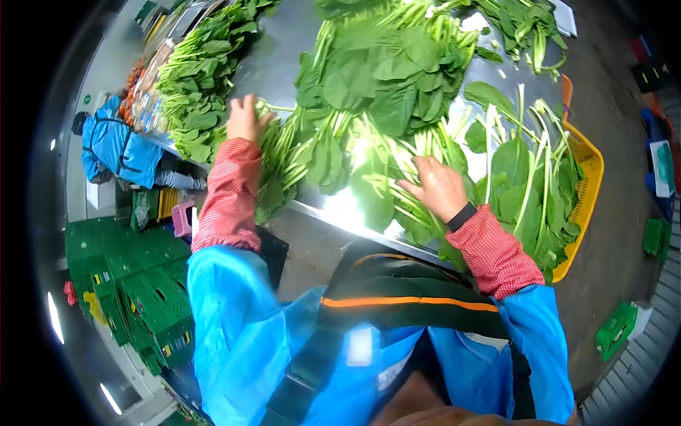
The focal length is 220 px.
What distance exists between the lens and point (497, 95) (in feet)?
1.385

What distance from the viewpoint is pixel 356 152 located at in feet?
1.685

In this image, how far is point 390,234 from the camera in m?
0.531

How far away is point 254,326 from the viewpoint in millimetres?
174

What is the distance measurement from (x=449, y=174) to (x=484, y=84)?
0.320m

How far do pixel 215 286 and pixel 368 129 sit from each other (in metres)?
0.441

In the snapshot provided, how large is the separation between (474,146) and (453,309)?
38.1 cm

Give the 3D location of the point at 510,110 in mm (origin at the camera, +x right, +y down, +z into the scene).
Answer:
(373, -259, 421)

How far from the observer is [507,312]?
0.240 meters

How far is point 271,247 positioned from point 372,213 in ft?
3.936

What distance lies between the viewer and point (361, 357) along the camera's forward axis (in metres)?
0.170

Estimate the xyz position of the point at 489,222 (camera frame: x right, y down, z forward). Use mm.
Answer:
(195, 17, 300)

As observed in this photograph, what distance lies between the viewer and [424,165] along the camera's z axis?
35.6cm

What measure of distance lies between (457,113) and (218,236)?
606mm

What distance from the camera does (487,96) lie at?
424 mm

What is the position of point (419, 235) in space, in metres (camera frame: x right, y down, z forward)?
(0.127, 0.056, 0.496)

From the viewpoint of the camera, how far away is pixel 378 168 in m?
0.493

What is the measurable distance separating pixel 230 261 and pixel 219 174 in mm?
181
